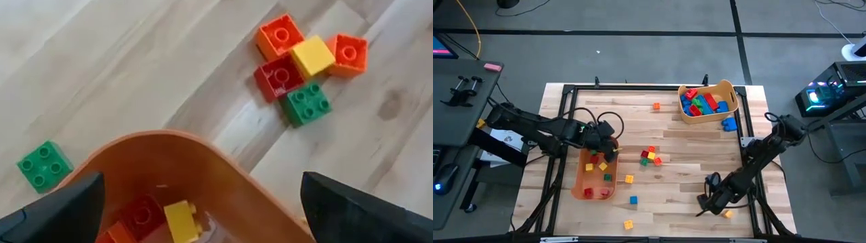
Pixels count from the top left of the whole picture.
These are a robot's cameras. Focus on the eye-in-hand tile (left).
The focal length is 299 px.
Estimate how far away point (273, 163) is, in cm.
27.4
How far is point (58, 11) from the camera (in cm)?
28.3
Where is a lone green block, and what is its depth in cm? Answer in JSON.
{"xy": [45, 164], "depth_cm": 24.1}
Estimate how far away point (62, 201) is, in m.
0.079
